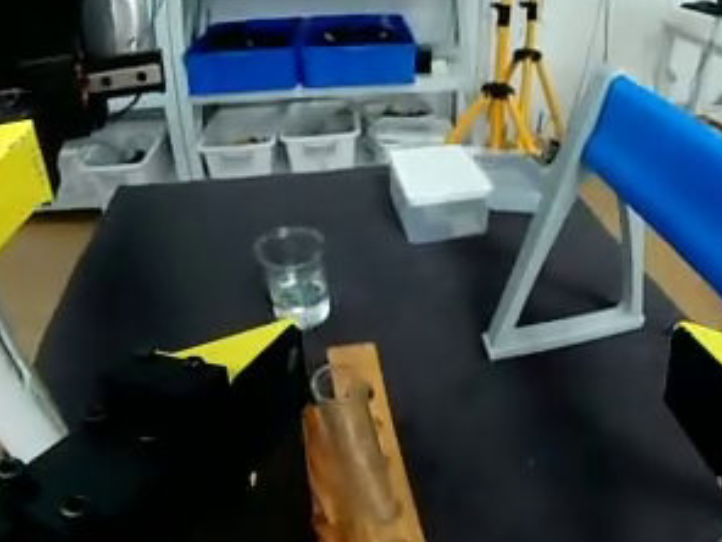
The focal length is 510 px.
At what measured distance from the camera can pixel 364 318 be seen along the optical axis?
1.730ft

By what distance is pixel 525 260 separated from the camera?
0.410m

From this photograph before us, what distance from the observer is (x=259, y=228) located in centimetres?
66.9

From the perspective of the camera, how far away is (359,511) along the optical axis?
27.7 cm

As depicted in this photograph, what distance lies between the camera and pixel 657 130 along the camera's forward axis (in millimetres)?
261

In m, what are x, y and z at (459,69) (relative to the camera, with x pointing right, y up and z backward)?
(0.374, 0.784, -1.874)

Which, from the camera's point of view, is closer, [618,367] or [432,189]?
[618,367]

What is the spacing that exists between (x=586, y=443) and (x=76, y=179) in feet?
6.987

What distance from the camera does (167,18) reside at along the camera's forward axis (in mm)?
1611

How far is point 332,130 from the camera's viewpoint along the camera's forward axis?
216.0 cm

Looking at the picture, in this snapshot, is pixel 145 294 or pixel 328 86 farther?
pixel 328 86

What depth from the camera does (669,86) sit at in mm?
2360

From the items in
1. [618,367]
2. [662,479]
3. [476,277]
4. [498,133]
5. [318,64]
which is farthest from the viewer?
[498,133]

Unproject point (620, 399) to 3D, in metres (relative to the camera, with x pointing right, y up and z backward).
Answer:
(0.217, -0.123, -0.405)

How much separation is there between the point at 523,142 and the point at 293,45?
92.3 cm

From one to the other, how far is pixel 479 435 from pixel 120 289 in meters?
0.428

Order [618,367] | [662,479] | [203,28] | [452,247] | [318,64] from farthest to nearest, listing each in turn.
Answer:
[203,28], [318,64], [452,247], [618,367], [662,479]

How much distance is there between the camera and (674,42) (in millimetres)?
2201

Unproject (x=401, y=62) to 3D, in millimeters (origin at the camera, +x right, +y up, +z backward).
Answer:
(126, 723, -1691)

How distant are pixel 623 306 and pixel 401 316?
22.4 cm

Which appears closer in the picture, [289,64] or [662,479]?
[662,479]

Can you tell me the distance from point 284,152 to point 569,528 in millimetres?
1878

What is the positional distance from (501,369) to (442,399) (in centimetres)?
6.3
